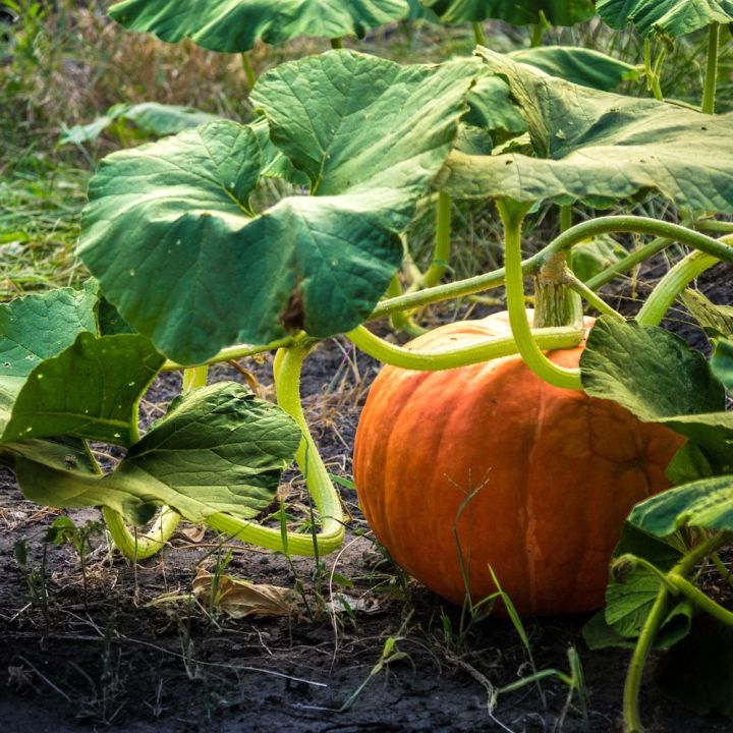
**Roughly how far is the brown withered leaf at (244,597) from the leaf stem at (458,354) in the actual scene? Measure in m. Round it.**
approximately 0.3 m

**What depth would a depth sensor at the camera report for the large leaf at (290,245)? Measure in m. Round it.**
approximately 1.4 m

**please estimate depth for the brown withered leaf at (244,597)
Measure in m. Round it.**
approximately 1.7 m

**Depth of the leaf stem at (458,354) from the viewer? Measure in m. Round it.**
approximately 1.6 m

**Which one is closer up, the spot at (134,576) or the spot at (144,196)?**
the spot at (144,196)

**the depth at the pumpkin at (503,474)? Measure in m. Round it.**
approximately 1.6 m

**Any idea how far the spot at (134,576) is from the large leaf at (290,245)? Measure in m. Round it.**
approximately 0.5 m

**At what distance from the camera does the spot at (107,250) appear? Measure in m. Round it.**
approximately 1.4 m

